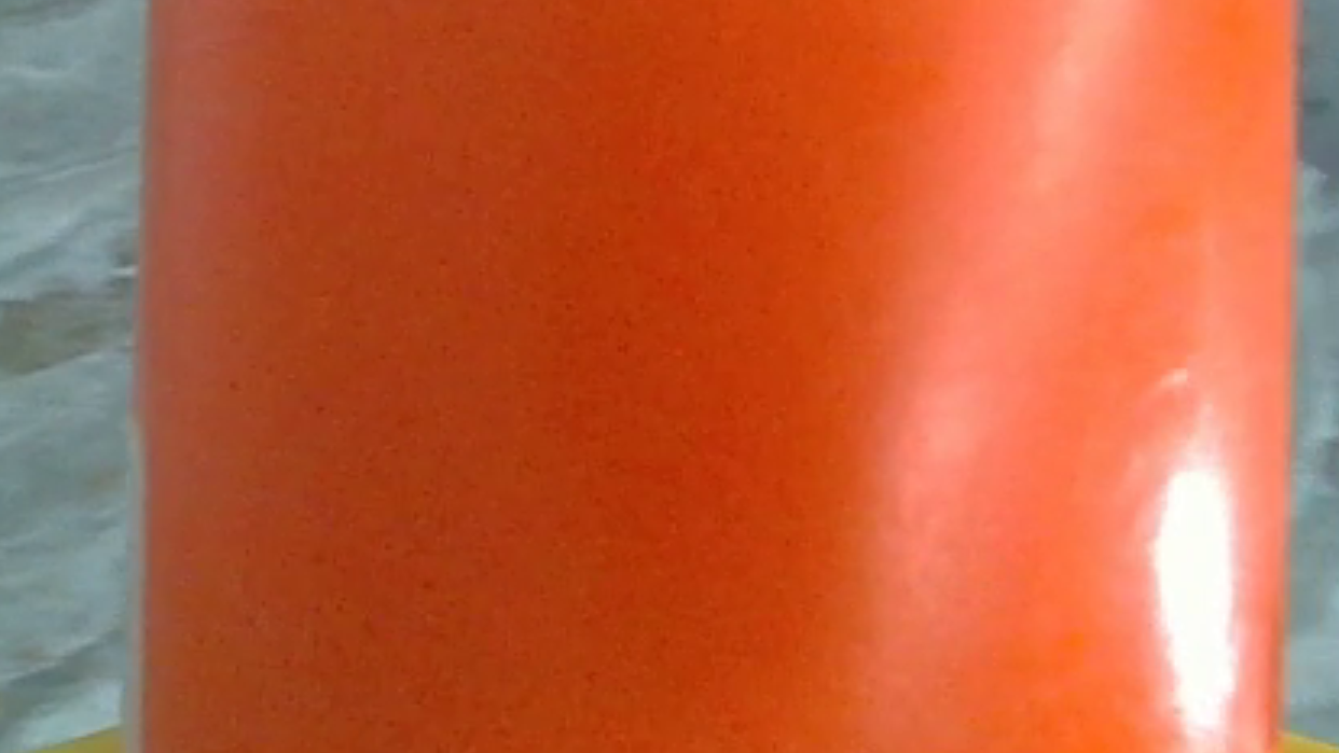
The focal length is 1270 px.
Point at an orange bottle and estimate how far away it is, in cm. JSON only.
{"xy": [719, 276], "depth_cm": 4.8}
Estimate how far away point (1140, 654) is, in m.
0.05
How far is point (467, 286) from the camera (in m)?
0.05
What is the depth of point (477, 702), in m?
0.05
